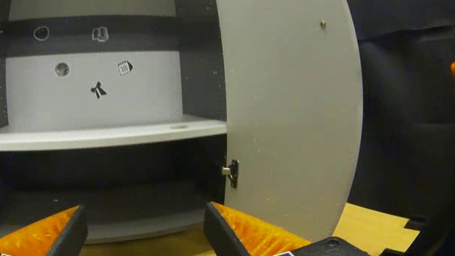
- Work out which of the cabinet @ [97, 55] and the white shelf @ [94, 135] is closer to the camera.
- The white shelf.
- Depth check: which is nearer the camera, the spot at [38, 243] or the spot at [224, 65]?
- The spot at [38, 243].
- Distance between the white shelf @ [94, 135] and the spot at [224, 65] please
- 0.274 m.
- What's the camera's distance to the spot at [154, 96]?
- 0.631 m.
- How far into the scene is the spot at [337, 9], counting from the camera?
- 0.216 m.
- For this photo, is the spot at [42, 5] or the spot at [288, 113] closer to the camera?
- The spot at [288, 113].
